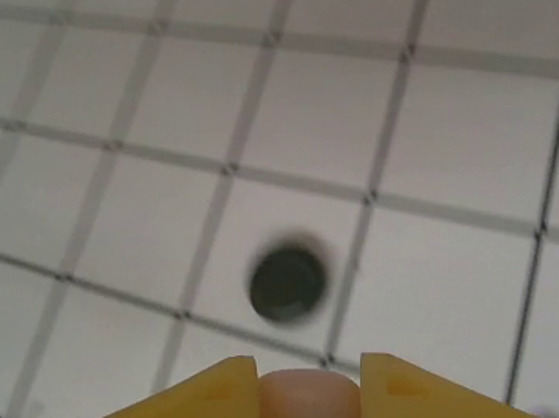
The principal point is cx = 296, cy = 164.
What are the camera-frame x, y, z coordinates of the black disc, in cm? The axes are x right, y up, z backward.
(-0.5, -6.6, -36.4)
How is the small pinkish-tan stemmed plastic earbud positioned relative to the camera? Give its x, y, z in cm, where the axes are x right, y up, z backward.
(0.2, -3.4, -8.7)
